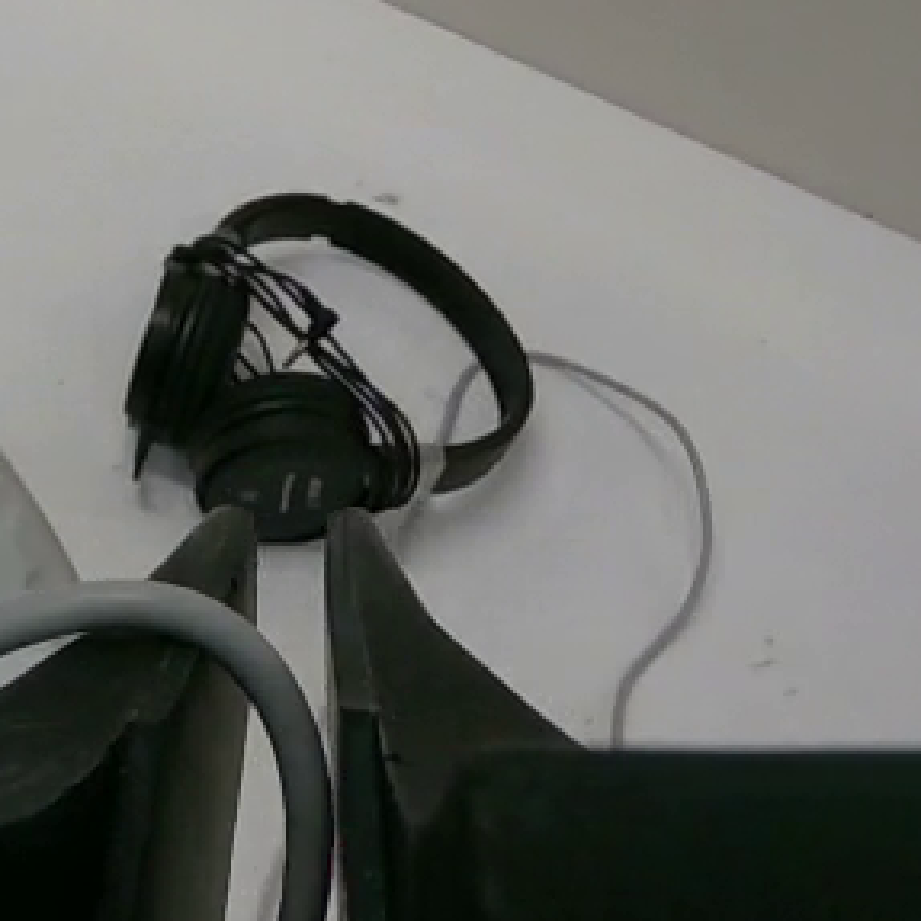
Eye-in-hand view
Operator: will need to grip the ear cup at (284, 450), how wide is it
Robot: Something like 6.3 centimetres.
